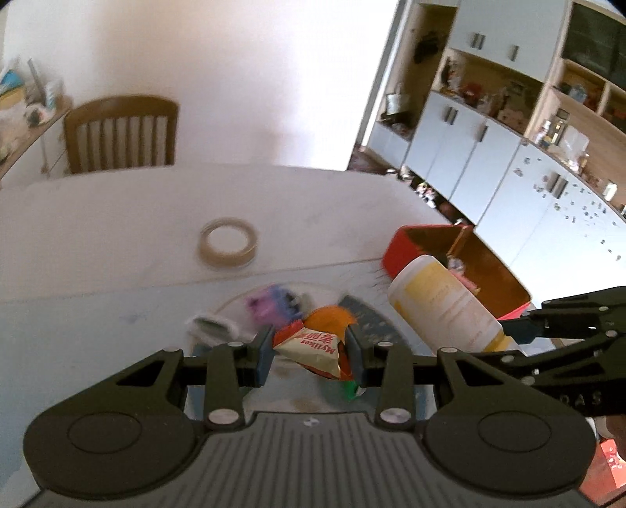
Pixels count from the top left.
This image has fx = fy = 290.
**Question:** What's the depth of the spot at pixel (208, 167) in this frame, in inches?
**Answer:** 20.5

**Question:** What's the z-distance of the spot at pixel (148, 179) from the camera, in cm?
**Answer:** 44.7

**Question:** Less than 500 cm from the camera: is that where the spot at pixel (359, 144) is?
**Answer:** yes

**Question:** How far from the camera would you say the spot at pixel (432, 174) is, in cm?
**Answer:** 230.6

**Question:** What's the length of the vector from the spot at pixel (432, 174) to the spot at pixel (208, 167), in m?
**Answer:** 2.255

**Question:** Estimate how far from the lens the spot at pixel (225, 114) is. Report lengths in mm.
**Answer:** 1020

